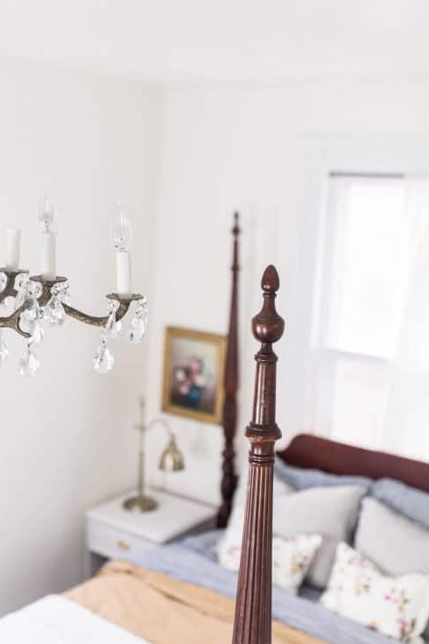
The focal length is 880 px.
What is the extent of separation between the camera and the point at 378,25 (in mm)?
2707

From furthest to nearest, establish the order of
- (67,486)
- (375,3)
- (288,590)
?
1. (67,486)
2. (288,590)
3. (375,3)

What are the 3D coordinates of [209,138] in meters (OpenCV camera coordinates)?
(-0.02, -0.86, 4.14)

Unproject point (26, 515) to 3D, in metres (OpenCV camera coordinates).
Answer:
(-0.83, 0.85, 3.88)

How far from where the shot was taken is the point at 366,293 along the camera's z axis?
3746mm

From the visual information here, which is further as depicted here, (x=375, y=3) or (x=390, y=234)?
(x=390, y=234)

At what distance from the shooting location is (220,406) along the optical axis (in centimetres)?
423

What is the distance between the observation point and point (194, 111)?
13.7ft

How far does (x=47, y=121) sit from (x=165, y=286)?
1.08 m

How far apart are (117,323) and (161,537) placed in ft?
7.90

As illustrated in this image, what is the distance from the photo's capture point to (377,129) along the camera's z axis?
12.0 feet

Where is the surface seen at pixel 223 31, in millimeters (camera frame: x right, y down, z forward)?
(31, -970, 2953)

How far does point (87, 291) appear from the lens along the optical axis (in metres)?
3.95

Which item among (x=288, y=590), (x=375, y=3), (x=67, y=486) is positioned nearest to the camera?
(x=375, y=3)

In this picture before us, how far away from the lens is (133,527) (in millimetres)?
3990

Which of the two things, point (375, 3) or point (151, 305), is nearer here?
point (375, 3)

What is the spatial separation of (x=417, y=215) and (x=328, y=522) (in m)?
1.27

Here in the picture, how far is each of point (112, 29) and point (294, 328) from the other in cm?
156

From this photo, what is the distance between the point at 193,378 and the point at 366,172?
1323 millimetres

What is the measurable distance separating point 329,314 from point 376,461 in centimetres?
65

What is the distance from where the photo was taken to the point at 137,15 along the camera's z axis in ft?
9.02

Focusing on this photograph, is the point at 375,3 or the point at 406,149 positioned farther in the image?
the point at 406,149

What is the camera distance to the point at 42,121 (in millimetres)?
3640
